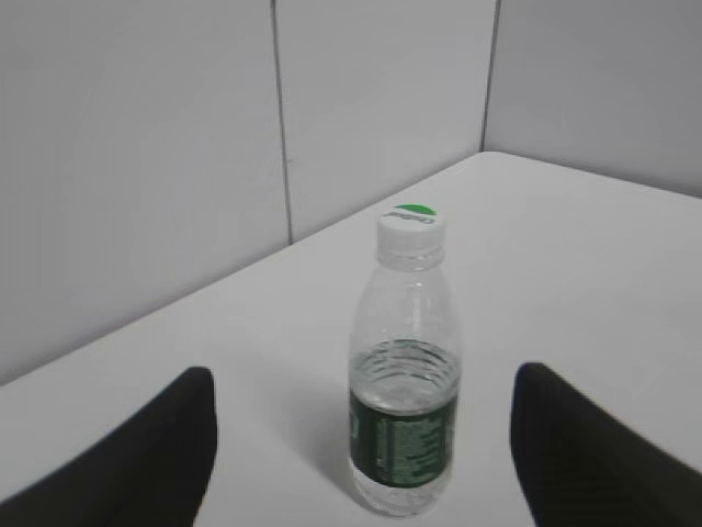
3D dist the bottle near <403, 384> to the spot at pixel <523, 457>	0.161 m
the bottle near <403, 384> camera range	0.270 m
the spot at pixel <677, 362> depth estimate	0.415 m
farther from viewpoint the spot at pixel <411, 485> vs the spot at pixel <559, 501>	the spot at pixel <411, 485>
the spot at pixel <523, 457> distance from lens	0.111 m
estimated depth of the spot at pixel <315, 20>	0.526 m
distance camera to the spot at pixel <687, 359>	0.417 m
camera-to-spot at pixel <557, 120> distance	0.762 m
